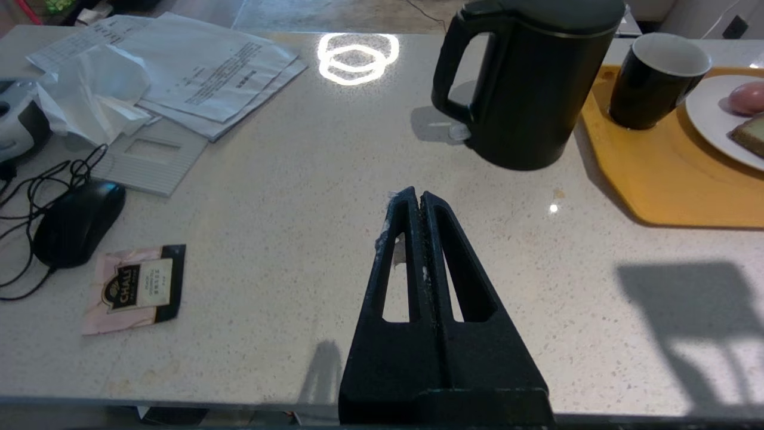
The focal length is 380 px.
- With a dark bar growing down from the image's top, would the computer mouse stay uncovered longer than the pinkish egg seen at <746, 97>?
- Yes
- If the goal is to get the computer mouse nearer the photo's vertical midline, should I tap its right or left side?
- Left
- If the camera may only move in a straight line, which of the pinkish egg seen at <746, 97> or the black kettle is the longer trip to bump?
- The pinkish egg
- Moving your eyes downward from the top of the picture, which do you hit first: the computer mouse or the black kettle?
- The black kettle
- With one ping from a sonar on the camera, would it pick up the echo off the black kettle before the one off the pinkish egg seen at <746, 97>?
- Yes
- With col = 1 - int(2 * x / width), which index would the black kettle get, column 0 or column 1?
- Column 0
